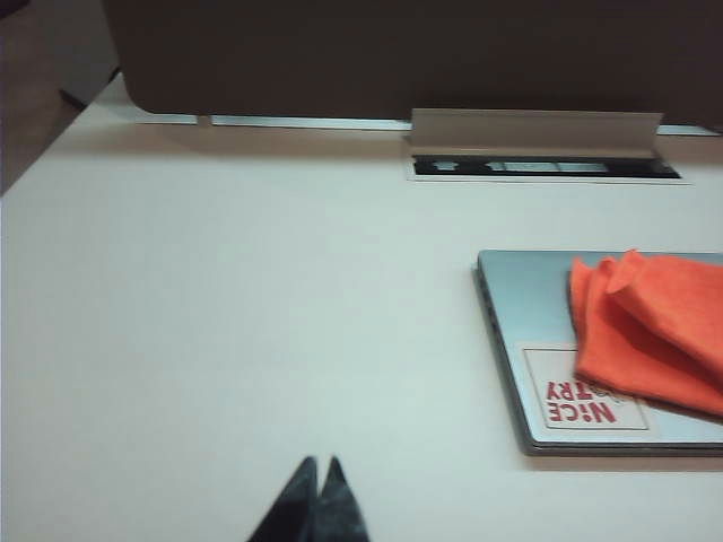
So how far is the sticker at 586,402 from pixel 655,106?
A: 57.3 centimetres
B: 34.3 centimetres
C: 95.9 centimetres
A

How far apart, point to point, are pixel 32,115 and pixel 402,491?
A: 515.3 centimetres
B: 840.4 centimetres
C: 1370.7 centimetres
D: 315.9 centimetres
D

How far off is pixel 402,491 from whoever took this picture?
A: 24.3 centimetres
B: 36.0 centimetres
C: 16.4 centimetres
D: 11.1 centimetres
B

Which would the camera see as farther away: pixel 141,220 or the sticker at 586,402?
A: the sticker at 586,402
B: pixel 141,220
B

In terms of distance to the camera, which is greater: pixel 665,514 or pixel 32,115?
A: pixel 665,514
B: pixel 32,115
B

How far does pixel 163,243 lie from the point of view of this shot?
A: 33.0 centimetres
B: 19.1 centimetres
C: 57.0 centimetres
C

How far would I have to move to get from pixel 163,243 to pixel 531,409 in a straight line?
A: 41.8 centimetres
B: 21.8 centimetres
C: 80.2 centimetres
A

